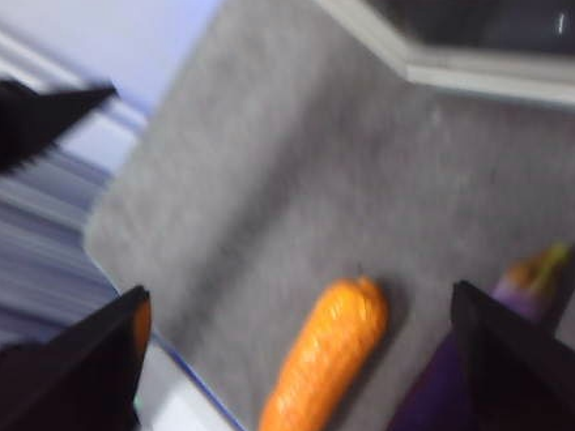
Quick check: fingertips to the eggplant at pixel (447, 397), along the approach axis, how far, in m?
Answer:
0.153 m
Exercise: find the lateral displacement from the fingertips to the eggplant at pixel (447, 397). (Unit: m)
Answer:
0.081 m right
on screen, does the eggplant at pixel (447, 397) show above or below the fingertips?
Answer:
below
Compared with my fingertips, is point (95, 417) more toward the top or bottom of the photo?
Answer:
bottom
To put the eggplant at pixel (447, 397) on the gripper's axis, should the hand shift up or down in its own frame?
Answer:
down
